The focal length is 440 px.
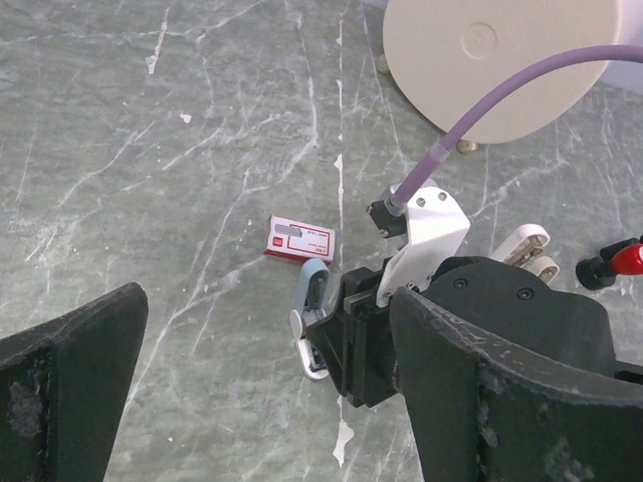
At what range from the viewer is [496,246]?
54.9cm

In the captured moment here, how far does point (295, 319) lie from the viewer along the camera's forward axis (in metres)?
0.404

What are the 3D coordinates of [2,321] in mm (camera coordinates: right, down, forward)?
(-256, 65, 324)

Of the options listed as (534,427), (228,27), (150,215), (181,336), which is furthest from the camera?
(228,27)

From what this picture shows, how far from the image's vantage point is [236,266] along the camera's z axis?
16.36 inches

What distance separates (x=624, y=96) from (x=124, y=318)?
0.924m

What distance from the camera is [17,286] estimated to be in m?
0.337

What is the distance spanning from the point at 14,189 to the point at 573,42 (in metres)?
0.523

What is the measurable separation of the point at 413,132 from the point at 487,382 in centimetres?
52.3

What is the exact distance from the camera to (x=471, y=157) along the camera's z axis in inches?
23.38

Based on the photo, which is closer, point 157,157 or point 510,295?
point 510,295

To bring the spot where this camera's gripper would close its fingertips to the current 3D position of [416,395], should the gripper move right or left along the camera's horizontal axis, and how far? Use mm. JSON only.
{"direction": "right", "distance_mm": 45}

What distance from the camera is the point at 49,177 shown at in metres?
0.379

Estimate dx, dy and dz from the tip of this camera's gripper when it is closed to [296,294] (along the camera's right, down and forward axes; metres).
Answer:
(-0.005, 0.031, 0.254)

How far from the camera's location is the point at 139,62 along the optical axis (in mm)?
460

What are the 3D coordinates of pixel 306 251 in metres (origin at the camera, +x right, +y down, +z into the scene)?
(-0.015, 0.011, 0.431)

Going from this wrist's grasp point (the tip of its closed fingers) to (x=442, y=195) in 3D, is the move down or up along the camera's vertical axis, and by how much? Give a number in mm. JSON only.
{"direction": "up", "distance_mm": 48}

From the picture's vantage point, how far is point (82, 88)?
424 mm

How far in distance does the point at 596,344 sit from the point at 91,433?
6.72 inches

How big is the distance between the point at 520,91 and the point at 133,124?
405 mm

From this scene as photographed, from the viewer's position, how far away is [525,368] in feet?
0.276

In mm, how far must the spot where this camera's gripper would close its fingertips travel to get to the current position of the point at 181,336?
256

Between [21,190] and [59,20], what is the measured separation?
0.208 meters

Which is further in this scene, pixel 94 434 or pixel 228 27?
pixel 228 27

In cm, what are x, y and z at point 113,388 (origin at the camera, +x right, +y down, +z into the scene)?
(-5.9, 4.1, 11.6)

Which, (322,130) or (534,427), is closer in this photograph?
(534,427)

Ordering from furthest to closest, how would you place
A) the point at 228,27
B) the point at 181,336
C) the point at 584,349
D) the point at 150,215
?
1. the point at 228,27
2. the point at 150,215
3. the point at 181,336
4. the point at 584,349
